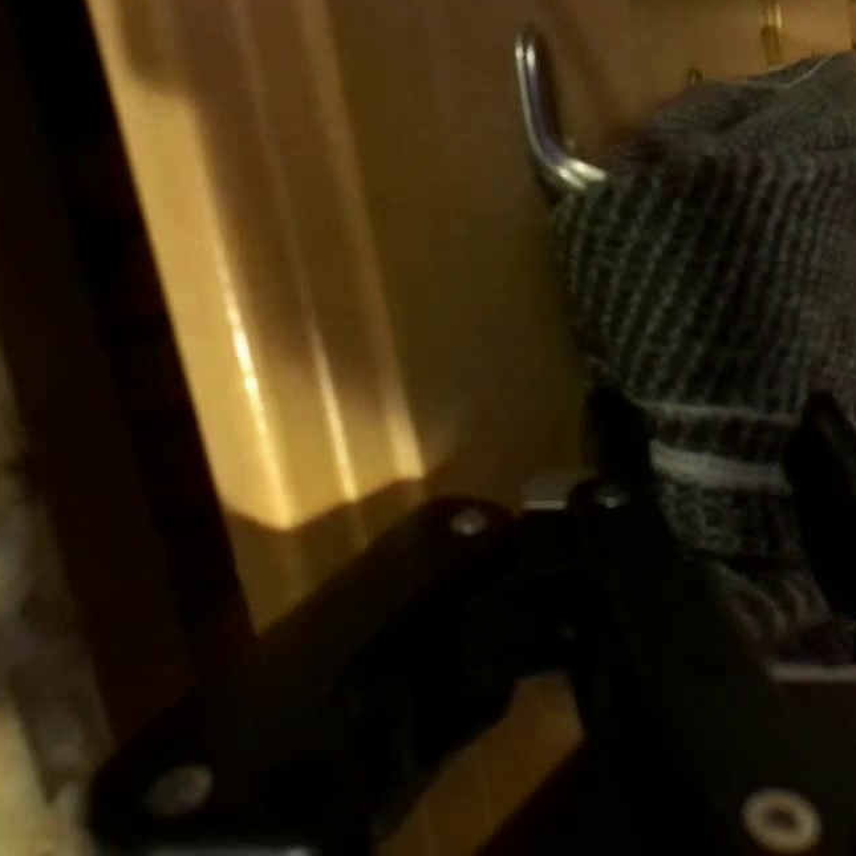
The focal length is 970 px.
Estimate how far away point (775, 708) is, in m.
0.081
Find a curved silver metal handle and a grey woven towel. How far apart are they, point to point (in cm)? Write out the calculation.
Curved silver metal handle: pixel (567, 174), depth ≈ 16.0 cm
Grey woven towel: pixel (844, 234), depth ≈ 16.3 cm
Offset in the image plane ≈ 4.7 cm
Depth offset = 16.3 - 16.0 = 0.3 cm
Total distance = √(offset in the image plane² + depth offset²) = √(4.7² + 0.3²) = 4.7 cm
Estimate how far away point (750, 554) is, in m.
0.159
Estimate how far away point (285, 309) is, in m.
0.114
